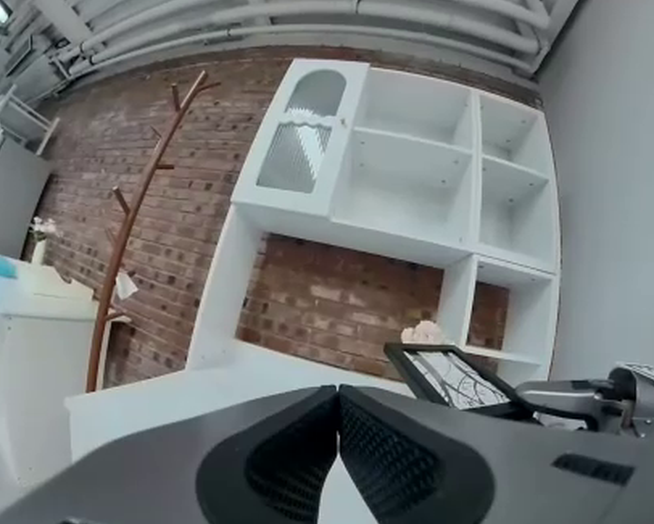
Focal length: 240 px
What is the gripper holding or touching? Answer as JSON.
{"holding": null, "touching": null}

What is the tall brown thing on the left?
It is a wooden coat rack with short pegs.

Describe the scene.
A white shelving unit with a glass-paned door and open compartments stands against a brick wall, above a white surface. A wooden coat rack is to its left, and a dark-framed picture sits near a pale pink flower-like object. White pipes run along the ceiling, and a dark gripper is in the foreground.

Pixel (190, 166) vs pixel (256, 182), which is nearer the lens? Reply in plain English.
It looks like pixel (256, 182) is nearer.

